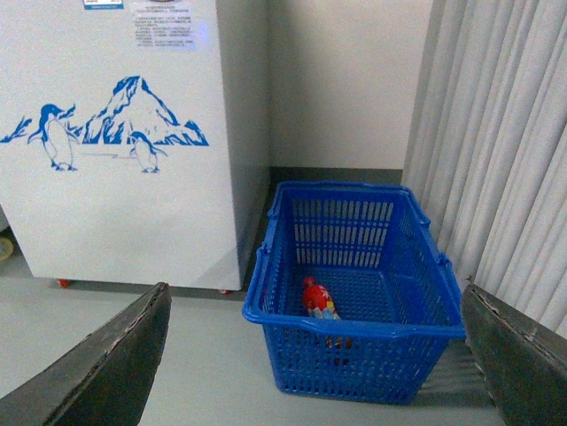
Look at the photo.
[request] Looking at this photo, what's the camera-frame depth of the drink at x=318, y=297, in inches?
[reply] Roughly 30.5 inches.
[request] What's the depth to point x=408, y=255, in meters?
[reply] The camera is 0.727 meters from point x=408, y=255.
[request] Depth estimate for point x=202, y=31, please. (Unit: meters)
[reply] Around 0.523 meters.
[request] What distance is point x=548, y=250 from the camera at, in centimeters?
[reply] Its depth is about 48.0 centimeters.
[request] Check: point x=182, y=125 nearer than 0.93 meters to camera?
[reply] yes
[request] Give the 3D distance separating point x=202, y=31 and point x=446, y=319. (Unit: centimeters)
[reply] Around 57.3 centimeters.
